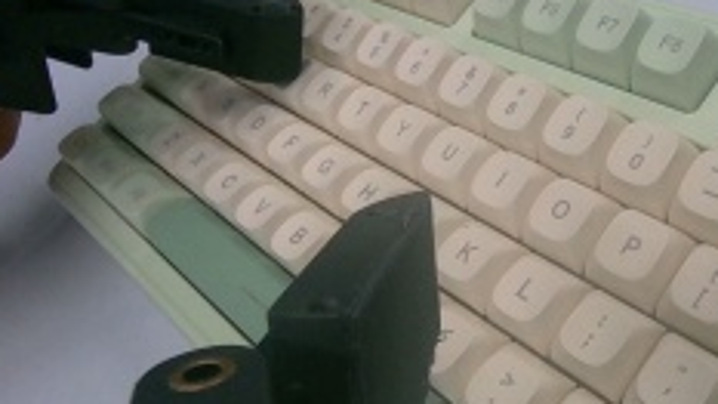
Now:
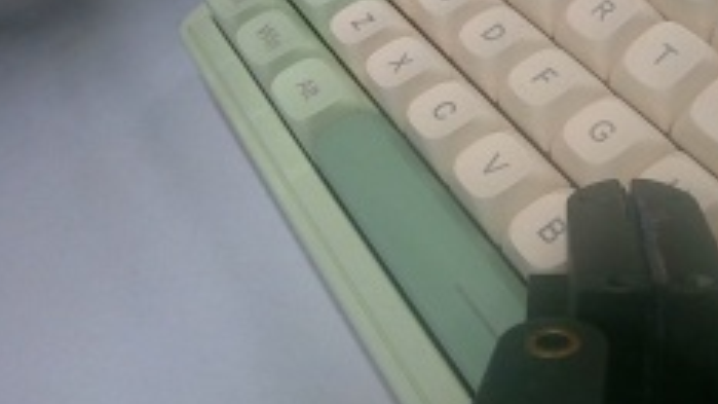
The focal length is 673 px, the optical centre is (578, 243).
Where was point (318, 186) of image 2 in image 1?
[155, 257]
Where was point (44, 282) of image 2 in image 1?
out of view
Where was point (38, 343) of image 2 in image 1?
out of view
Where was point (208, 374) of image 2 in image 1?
out of view
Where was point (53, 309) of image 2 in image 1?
out of view
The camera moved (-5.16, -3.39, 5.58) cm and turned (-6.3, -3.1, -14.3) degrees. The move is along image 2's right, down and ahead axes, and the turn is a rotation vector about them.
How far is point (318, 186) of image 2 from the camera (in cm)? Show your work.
In image 1: (155, 257)
Lens distortion: small
With the camera's turn undone = (155, 257) rotated by (6.3, 3.1, 14.3) degrees = (218, 86)
Parallax in x = 218 − 318 = -100 px
Pixels from centre = 218 − 578 = -360 px
Depth = (focal length × move right − pixels from centre × move ahead) / parallax = (673 × (-5.16) − (-360) × 5.58) / (-100) = (-3472.68 − (-2008.8)) / (-100) = -1463.88 / (-100) = 14.6 cm
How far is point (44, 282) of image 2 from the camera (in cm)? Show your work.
In image 1: out of view, so can't triangulate
Depth ≈ 17.5 cm
